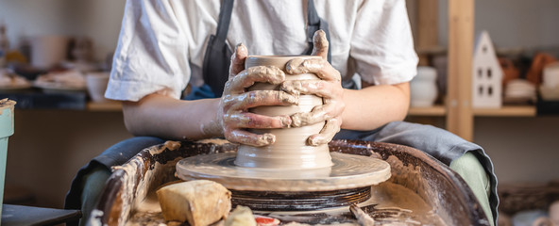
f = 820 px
The white ceramic house and the potter's wheel seen at (x=290, y=181) differ in depth, and the closer of them is the potter's wheel.
The image puts the blurred pottery on shelf seen at (x=424, y=88) at a depth of 2.1 m.
From one end to the other, the white ceramic house is roughly 0.2 m.
The distance from the white ceramic house seen at (x=486, y=74) to the potter's wheel seen at (x=290, y=181) is 1.1 m.
